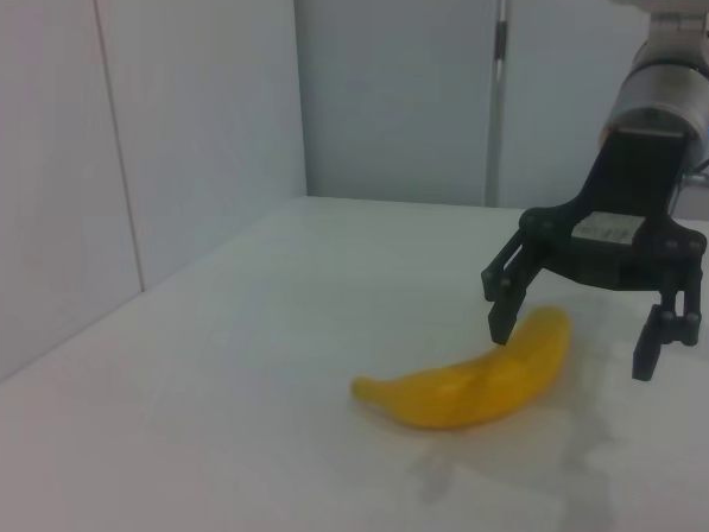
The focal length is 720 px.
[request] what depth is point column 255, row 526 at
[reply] 36.4 cm.
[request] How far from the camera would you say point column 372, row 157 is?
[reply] 94.3 cm.
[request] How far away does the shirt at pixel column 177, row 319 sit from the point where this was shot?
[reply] Not in frame.
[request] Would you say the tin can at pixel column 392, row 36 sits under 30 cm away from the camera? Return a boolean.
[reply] Can't see any tin can.
